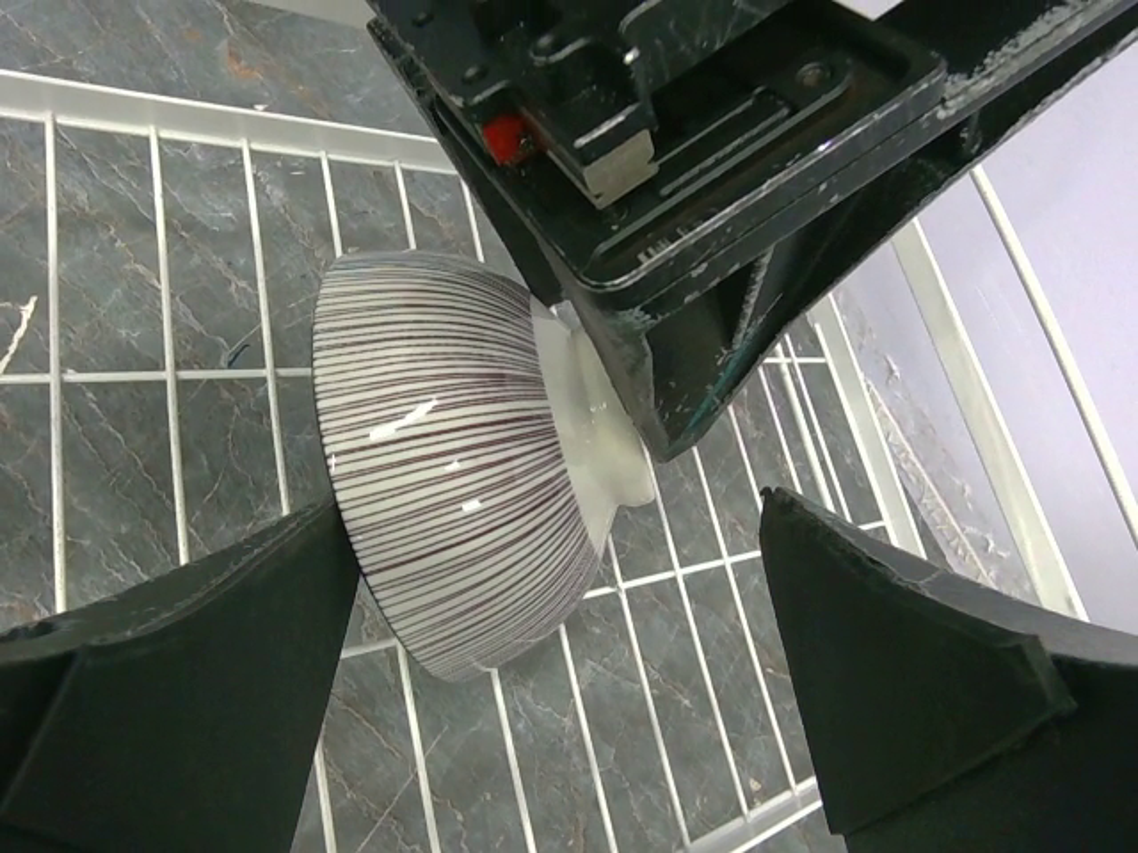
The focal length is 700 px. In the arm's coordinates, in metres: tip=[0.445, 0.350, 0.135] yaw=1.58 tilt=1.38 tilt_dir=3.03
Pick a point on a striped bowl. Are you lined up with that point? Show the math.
Striped bowl: at (484, 454)
Spot straight below the gripper: (560, 507)
Gap right in the picture ≈ -0.025 m
Gap up in the picture ≈ 0.001 m
Picture right, in the arm's axes = (cos(yaw), sin(yaw)) = (cos(1.58), sin(1.58)) = (-0.009, 1.000)
Picture up, in the arm's axes = (-sin(yaw), cos(yaw)) = (-1.000, -0.009)
Move = gap right × picture right + gap up × picture up = -0.025 × (-0.009, 1.000) + 0.001 × (-1.000, -0.009) = (-0.001, -0.025) m
Goal = tip + move = (0.445, 0.350) + (-0.001, -0.025) = (0.444, 0.325) m
Length of the move = √((-0.001)² + (-0.025)²) = 0.025 m
Lined up (within 0.02 m)? 0.025 ≥ 0.02, so no
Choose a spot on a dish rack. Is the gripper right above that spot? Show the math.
Dish rack: at (488, 798)
Spot straight below the gripper: (560, 507)
Gap right in the picture ≈ 0.044 m (measured in the arm's xy plane; from this camera angle, the point appears left of the landing spot)
Gap up in the picture ≈ -0.059 m
Picture right, in the arm's axes = (cos(yaw), sin(yaw)) = (cos(1.58), sin(1.58)) = (-0.009, 1.000)
Picture up, in the arm's axes = (-sin(yaw), cos(yaw)) = (-1.000, -0.009)
Move = gap right × picture right + gap up × picture up = 0.044 × (-0.009, 1.000) + (-0.059) × (-1.000, -0.009) = (0.059, 0.045) m
Goal = tip + move = (0.445, 0.350) + (0.059, 0.045) = (0.504, 0.395) m
Length of the move = √(0.059² + 0.045²) = 0.074 m
Lined up (within 0.02 m)? 0.074 ≥ 0.02, so no
